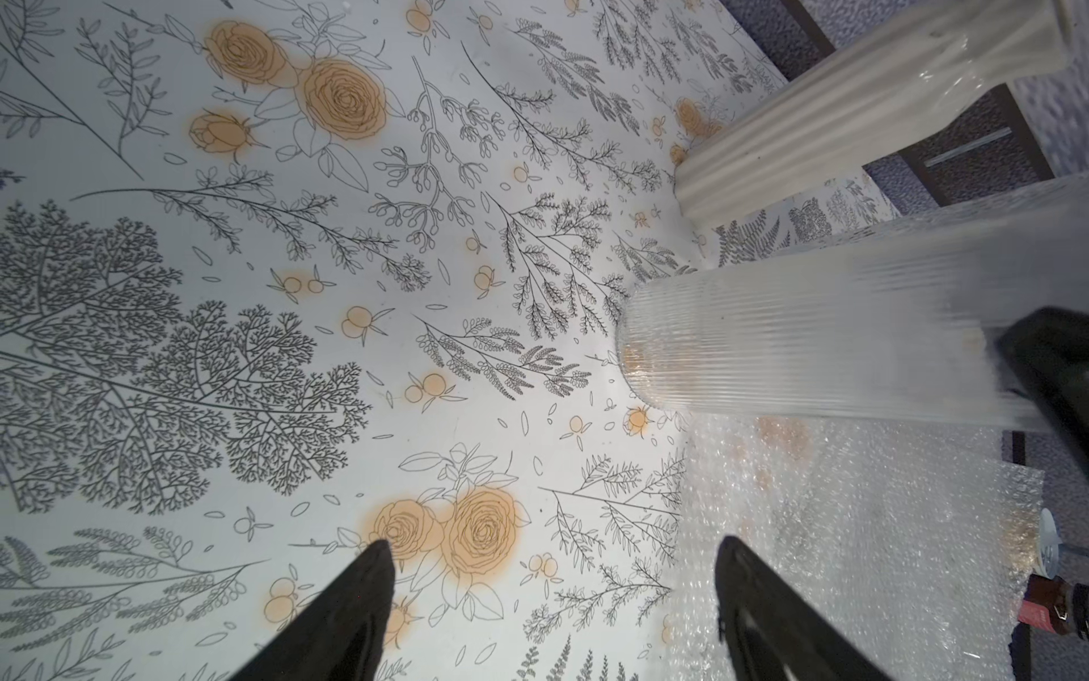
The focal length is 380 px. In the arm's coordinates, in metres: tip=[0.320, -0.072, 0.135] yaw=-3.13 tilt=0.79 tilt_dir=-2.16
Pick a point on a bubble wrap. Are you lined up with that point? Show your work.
Bubble wrap: at (836, 547)
Where the gripper would land if lowered straight down: (437, 477)
Gap right in the image ~ 0.364 m
Gap up in the image ~ -0.089 m
Image right, in the arm's axes = (cos(yaw), sin(yaw)) = (cos(-3.13), sin(-3.13)) = (-1.000, -0.012)
Image up, in the arm's axes = (-sin(yaw), cos(yaw)) = (0.012, -1.000)
Move = gap right * image right + gap up * image up = 0.364 * (-1.000, -0.012) + (-0.089) * (0.012, -1.000) = (-0.365, 0.085) m
Goal = tip + move = (0.320, -0.072) + (-0.365, 0.085) = (-0.045, 0.013) m
Distance to move = sqrt((-0.365)**2 + 0.085**2) = 0.375 m
Lined up (within 0.02 m)? 0.375 >= 0.02, so no
